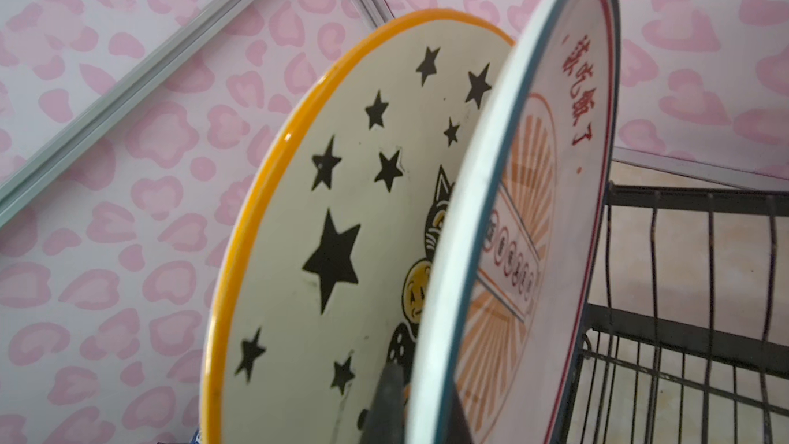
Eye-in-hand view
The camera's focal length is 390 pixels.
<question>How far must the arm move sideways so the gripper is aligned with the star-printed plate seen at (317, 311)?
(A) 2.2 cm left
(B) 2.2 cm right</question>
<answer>(A) 2.2 cm left</answer>
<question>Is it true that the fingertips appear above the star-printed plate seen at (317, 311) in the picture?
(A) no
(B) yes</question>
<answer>(A) no</answer>
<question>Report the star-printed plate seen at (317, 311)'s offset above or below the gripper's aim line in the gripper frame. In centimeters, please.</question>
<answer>1.4 cm up</answer>
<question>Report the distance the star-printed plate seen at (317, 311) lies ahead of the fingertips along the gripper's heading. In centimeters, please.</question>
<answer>1.0 cm</answer>
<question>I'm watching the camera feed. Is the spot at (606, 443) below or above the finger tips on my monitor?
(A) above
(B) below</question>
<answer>(B) below</answer>
